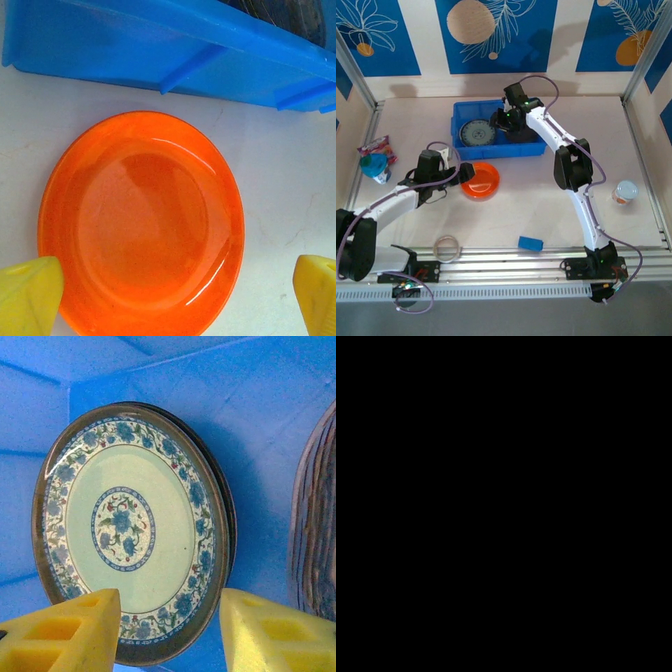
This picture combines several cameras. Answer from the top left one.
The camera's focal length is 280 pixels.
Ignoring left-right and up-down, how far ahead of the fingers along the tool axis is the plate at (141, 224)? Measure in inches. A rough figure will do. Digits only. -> 3
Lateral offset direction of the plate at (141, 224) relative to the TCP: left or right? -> left
